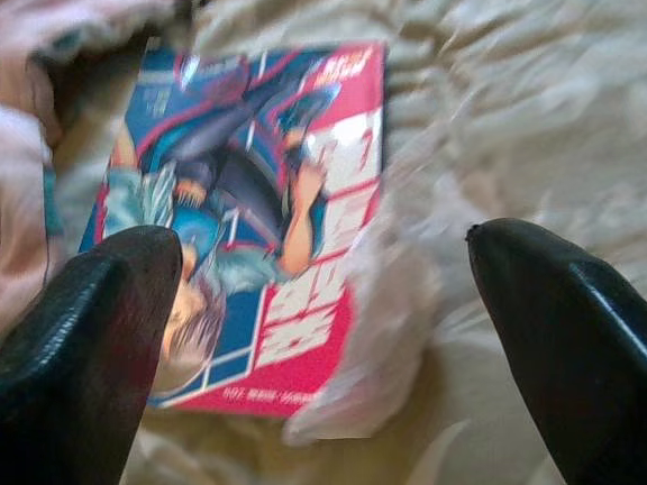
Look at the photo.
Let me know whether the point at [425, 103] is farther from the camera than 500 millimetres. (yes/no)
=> No
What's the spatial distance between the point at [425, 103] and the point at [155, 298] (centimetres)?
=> 22.0
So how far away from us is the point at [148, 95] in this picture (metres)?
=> 0.279
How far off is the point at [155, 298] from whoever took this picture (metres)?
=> 0.087
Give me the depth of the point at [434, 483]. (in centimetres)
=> 17.0
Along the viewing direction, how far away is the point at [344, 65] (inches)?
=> 10.7
